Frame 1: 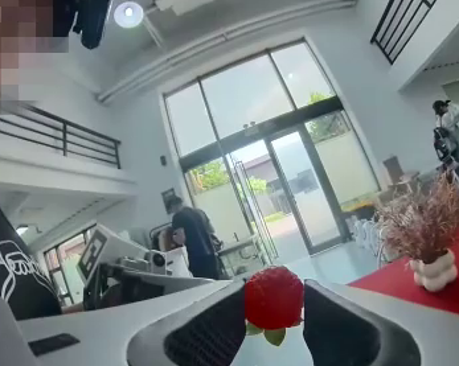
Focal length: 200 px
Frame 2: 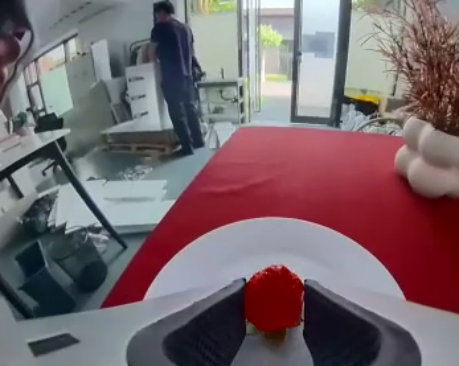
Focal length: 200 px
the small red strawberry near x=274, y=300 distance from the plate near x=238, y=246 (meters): 0.05
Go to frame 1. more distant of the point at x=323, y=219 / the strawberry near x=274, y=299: point at x=323, y=219
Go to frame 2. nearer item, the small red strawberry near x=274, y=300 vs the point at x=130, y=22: small red strawberry near x=274, y=300
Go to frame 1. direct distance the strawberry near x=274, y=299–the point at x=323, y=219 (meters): 3.74
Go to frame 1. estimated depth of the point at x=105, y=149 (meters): 3.99
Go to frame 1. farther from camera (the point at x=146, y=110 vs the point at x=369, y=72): point at x=146, y=110
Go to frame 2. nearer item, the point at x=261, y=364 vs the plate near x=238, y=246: point at x=261, y=364
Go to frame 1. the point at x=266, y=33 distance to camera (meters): 3.77
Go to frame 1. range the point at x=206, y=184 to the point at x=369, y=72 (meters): 4.06
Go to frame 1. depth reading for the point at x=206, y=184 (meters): 4.01
